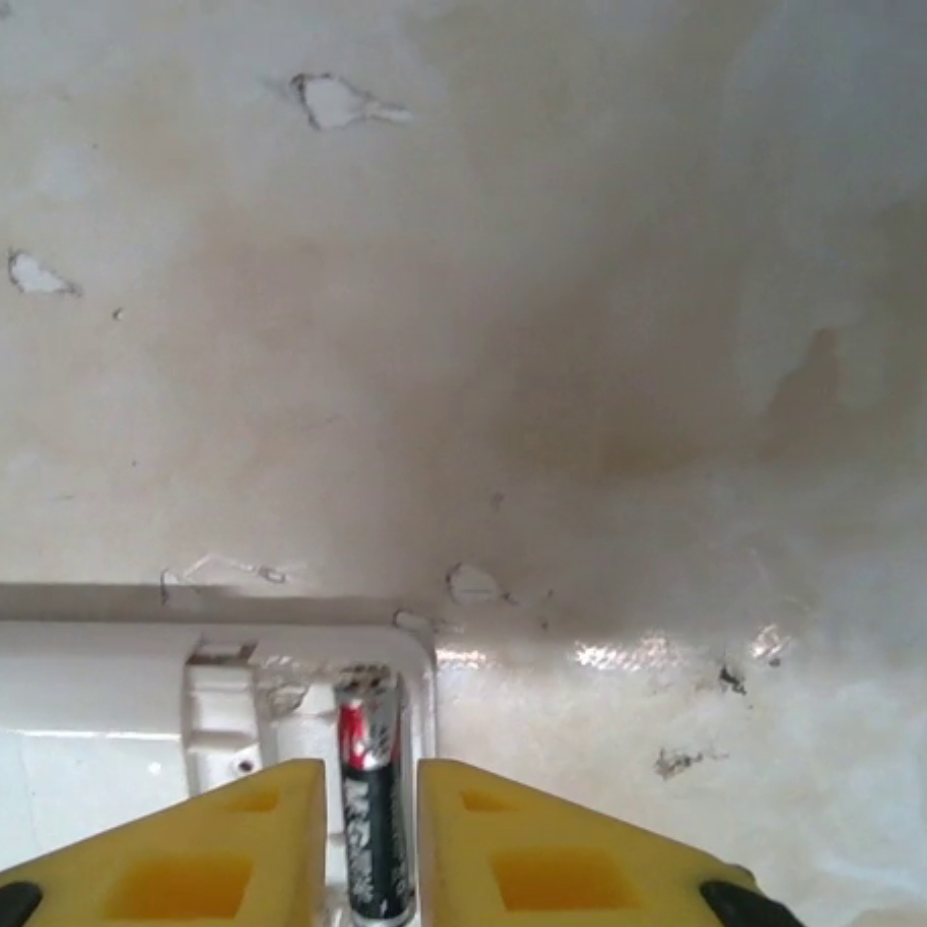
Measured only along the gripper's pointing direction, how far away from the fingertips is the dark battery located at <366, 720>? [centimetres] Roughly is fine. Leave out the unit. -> 2
